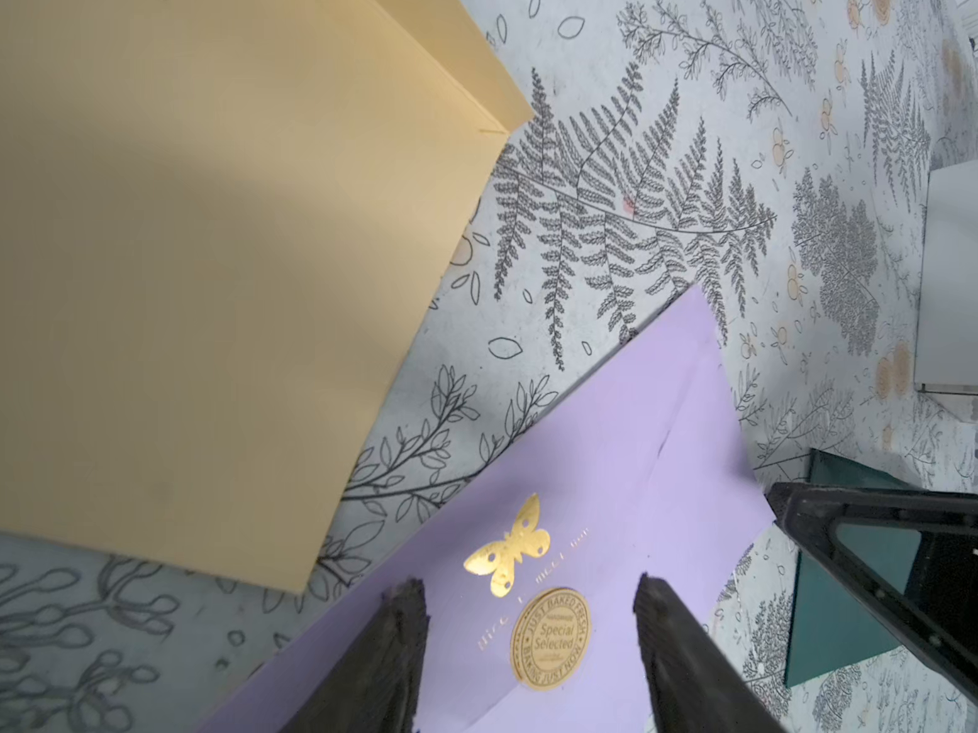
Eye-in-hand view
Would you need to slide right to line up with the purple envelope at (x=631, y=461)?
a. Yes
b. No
a
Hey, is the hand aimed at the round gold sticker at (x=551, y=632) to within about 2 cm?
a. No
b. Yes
a
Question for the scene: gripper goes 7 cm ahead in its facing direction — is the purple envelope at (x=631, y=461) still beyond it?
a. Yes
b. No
b
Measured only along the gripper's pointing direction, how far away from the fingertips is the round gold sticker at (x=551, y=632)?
14 mm
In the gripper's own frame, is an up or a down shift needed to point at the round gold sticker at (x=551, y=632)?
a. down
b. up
a
